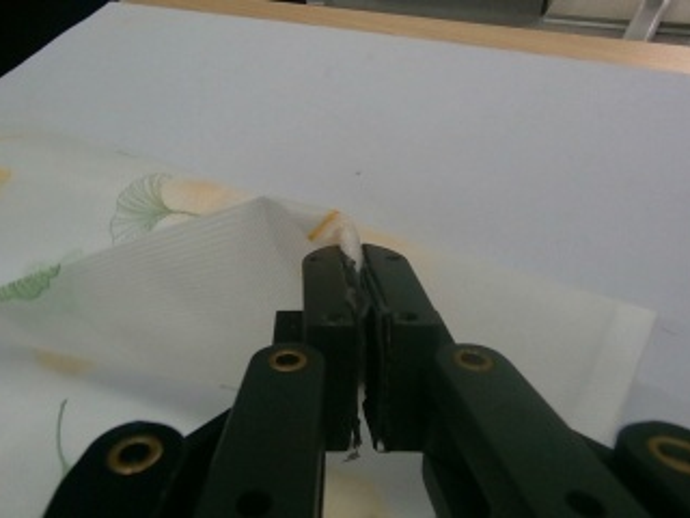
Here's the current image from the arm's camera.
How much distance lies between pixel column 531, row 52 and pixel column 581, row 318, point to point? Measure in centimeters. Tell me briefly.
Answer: It's about 17.9 centimetres.
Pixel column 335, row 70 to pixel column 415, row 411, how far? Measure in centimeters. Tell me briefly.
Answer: Roughly 27.0 centimetres in a straight line.
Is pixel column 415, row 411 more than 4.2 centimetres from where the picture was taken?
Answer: yes
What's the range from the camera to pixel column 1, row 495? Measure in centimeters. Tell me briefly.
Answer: 16.5 centimetres.
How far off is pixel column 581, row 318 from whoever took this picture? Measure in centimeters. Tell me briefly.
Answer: It's roughly 18.2 centimetres from the lens.
